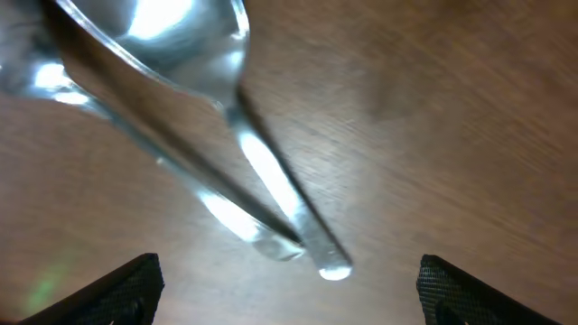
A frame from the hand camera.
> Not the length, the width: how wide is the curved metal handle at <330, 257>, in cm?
1.2 cm
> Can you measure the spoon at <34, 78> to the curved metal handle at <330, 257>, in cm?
15.0 cm
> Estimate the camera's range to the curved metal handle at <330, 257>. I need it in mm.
162 mm
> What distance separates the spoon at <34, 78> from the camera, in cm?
9.7 cm
